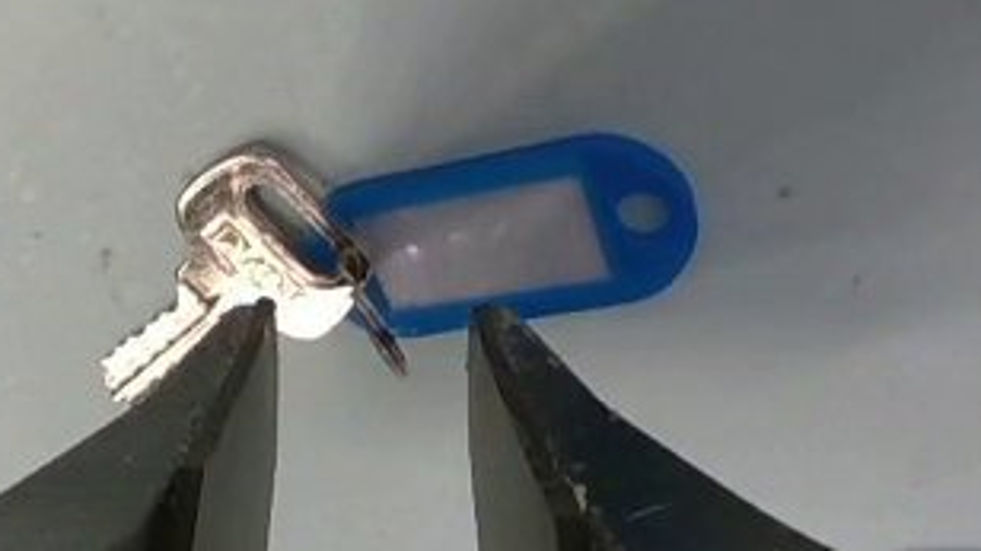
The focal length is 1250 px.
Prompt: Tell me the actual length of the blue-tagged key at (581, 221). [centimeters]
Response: around 4.1 centimeters

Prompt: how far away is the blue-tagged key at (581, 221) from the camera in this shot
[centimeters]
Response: Its depth is about 14.9 centimeters.

